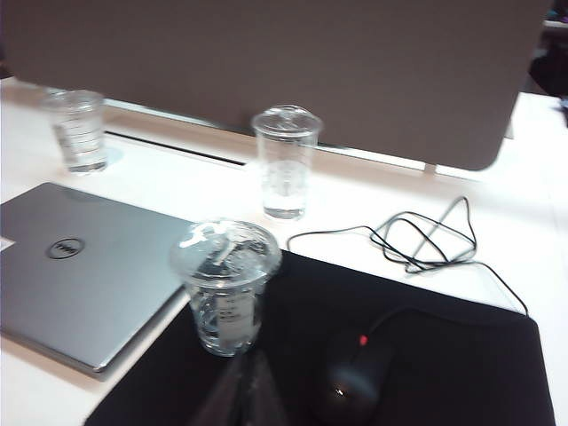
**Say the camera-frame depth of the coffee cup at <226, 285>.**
About 320 mm from the camera.

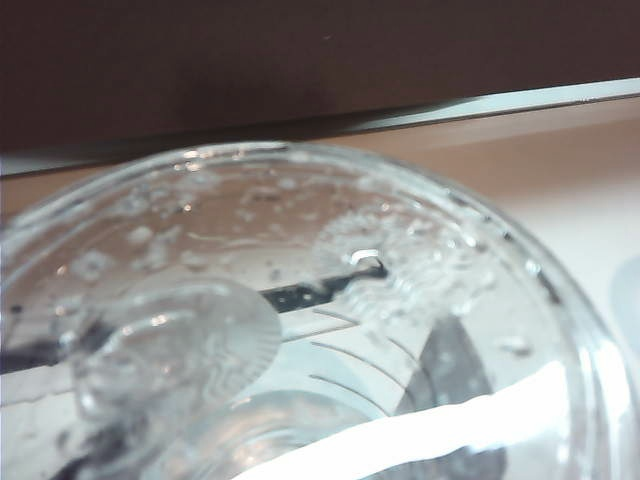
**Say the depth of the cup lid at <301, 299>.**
About 206 mm from the camera.

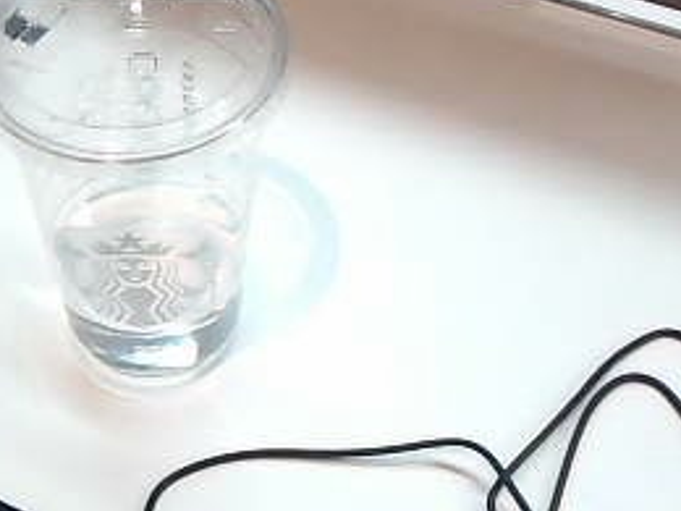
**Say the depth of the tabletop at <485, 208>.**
About 508 mm from the camera.

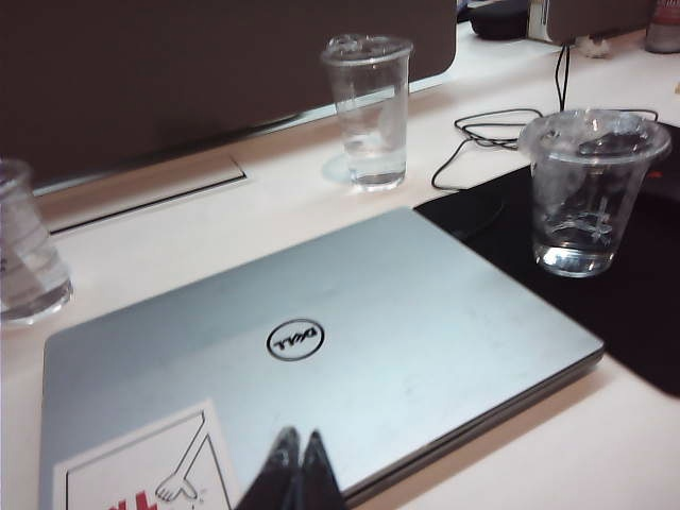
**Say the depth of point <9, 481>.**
About 290 mm from the camera.

